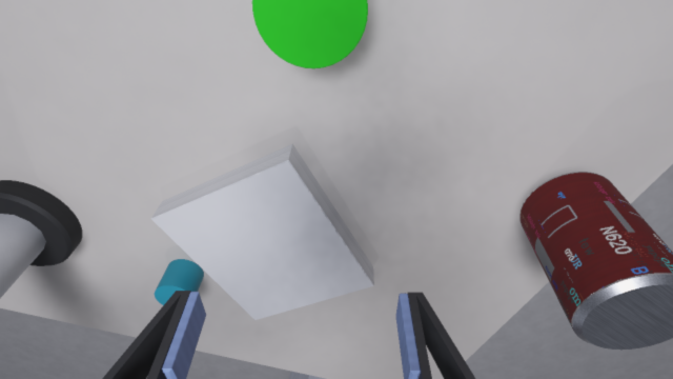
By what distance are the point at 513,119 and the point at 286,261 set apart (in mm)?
217

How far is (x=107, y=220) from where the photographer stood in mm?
359

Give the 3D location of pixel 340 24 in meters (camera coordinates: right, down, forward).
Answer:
(0.002, -0.089, 0.210)

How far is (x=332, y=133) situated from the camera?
0.29m

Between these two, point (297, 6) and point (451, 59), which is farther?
point (451, 59)

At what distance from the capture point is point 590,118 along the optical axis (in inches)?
10.95

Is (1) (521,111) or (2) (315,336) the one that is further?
(2) (315,336)

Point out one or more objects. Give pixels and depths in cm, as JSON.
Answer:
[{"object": "can", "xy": [602, 261], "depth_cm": 23.9}, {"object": "cylinder", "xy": [310, 28], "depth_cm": 21.2}, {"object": "box", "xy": [267, 236], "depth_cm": 32.8}]

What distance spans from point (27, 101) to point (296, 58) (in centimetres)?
21.7

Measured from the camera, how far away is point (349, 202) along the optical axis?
1.096ft

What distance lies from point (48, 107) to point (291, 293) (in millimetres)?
249

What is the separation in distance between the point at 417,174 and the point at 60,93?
0.27 m

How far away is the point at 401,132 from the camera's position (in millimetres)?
291

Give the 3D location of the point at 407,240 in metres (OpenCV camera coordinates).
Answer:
(0.065, 0.047, 0.358)

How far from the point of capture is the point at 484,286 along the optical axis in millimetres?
392

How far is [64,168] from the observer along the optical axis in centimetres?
32.6

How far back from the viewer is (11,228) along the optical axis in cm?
32.4
